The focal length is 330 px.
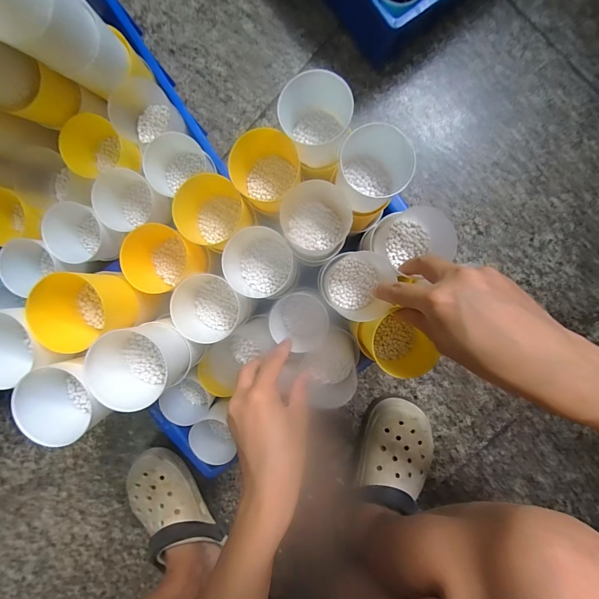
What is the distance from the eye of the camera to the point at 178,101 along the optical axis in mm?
398

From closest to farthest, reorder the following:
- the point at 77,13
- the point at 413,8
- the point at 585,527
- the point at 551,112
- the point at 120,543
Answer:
1. the point at 585,527
2. the point at 77,13
3. the point at 413,8
4. the point at 551,112
5. the point at 120,543

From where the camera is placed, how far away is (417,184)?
49.0cm

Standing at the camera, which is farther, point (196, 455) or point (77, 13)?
point (196, 455)

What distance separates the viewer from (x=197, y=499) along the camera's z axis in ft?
1.706

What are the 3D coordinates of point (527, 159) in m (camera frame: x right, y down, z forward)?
(0.332, -0.204, 0.484)

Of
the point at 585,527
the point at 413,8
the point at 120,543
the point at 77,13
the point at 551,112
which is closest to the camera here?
the point at 585,527

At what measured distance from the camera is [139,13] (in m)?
0.500

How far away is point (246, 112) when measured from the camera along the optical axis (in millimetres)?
498

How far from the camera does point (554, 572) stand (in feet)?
0.542

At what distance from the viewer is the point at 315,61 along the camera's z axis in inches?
19.15

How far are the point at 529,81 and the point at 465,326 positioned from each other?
474mm

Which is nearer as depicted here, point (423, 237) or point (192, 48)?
point (423, 237)

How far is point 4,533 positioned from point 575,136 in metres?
1.110

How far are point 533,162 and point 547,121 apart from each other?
0.058 metres

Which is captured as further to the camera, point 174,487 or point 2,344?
point 174,487

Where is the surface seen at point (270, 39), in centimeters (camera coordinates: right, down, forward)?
(-4.4, -38.6, 49.3)

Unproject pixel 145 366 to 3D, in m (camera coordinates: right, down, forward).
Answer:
(-0.141, 0.062, 0.305)

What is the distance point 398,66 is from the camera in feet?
1.582

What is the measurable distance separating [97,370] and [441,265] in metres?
0.286

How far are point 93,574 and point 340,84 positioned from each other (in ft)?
2.675

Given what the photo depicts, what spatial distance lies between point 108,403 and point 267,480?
0.461 ft

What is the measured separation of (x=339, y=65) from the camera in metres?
0.483
